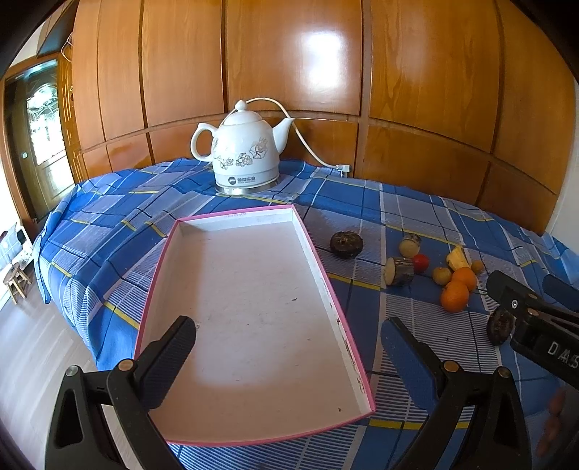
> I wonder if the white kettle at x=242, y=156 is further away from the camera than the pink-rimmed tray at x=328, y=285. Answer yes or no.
Yes.
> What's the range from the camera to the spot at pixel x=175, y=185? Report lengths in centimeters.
About 47 centimeters.
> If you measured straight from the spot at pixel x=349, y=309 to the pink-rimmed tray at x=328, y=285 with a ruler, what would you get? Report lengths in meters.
About 0.04 meters.
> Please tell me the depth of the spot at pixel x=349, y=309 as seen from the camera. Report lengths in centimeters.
About 22 centimeters.
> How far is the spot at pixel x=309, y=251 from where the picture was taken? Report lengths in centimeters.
About 27 centimeters.
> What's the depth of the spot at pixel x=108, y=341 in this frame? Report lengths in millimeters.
About 186 millimeters.
